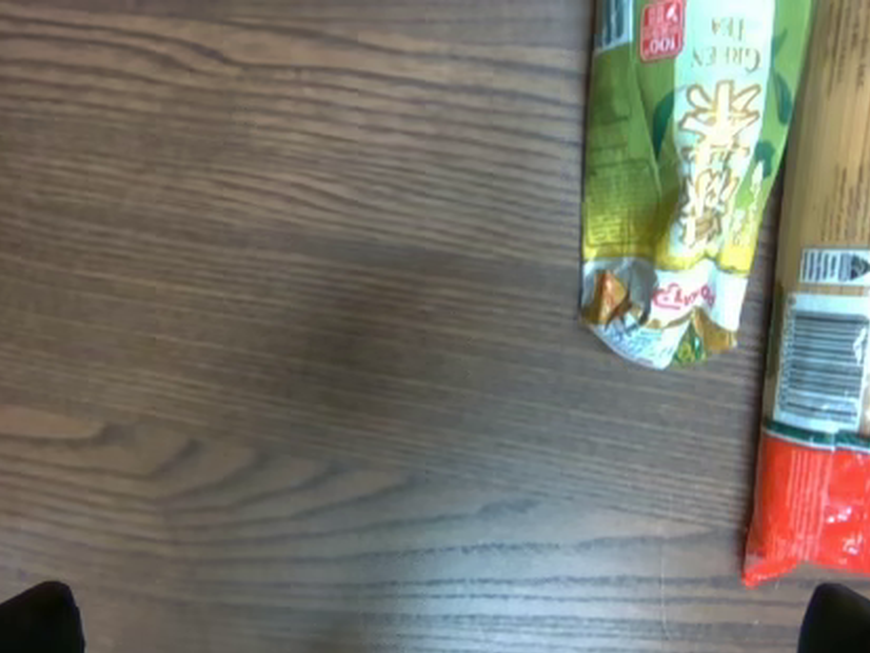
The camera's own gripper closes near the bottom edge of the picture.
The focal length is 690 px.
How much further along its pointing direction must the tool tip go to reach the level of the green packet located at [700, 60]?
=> 13.5 centimetres
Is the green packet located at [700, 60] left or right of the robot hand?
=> right
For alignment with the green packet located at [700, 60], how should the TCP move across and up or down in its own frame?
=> right 7.5 centimetres and up 7.0 centimetres
